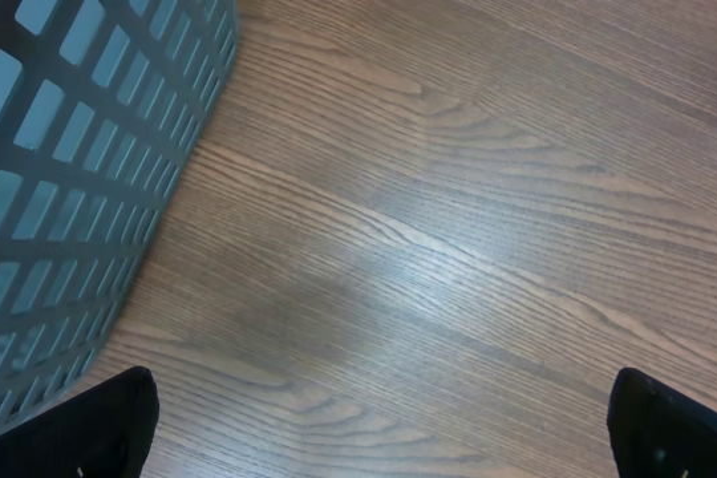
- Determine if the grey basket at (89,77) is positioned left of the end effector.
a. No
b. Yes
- b. Yes
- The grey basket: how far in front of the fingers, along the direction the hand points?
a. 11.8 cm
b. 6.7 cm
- a. 11.8 cm
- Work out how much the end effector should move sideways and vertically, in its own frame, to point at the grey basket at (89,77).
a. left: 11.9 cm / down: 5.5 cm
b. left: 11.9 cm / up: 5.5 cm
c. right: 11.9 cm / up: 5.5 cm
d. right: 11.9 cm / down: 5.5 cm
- b. left: 11.9 cm / up: 5.5 cm
